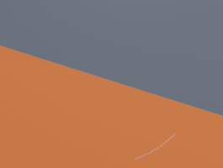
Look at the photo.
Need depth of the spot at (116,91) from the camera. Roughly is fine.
23 centimetres

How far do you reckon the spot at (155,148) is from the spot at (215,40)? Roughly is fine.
7 centimetres

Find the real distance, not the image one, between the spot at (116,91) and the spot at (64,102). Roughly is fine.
3 centimetres

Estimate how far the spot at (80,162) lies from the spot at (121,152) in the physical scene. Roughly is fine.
2 centimetres

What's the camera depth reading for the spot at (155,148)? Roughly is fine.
24 centimetres

